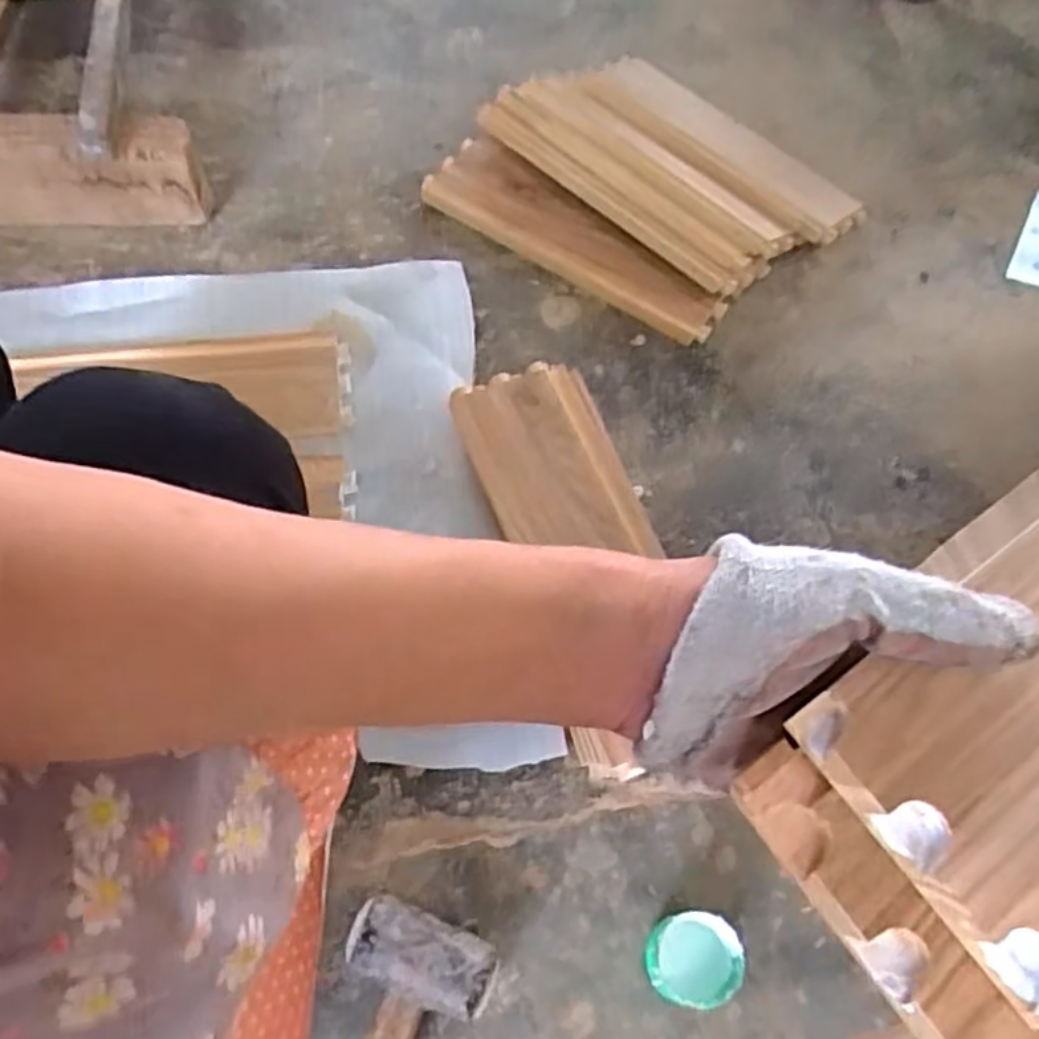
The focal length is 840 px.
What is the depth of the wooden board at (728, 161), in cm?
103.9
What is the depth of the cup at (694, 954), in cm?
63.3
